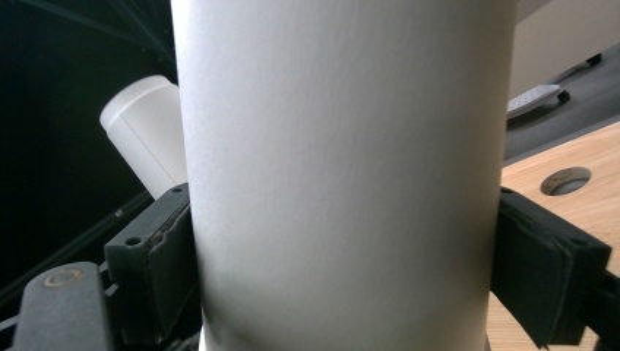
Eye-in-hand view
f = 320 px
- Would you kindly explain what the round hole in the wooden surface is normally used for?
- A hole like that in a desk is normally used for passing cables through.
- So how far away from us is the held cup at (344, 182) in this picture (centimetres)?
- 5.5 centimetres.
- what depth is the point at (455, 274) at
In centimetres, please.
- 6.4 centimetres.
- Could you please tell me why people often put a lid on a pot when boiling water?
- A lid keeps heat in, so the water boils faster.
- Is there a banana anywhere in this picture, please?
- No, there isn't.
- How much distance separates the camera from the point at (76, 148) (centimetres)?
- 129.0 centimetres.
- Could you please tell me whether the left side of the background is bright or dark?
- The left side of the background is very dark.
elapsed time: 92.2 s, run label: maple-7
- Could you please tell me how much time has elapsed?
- 92.2 s
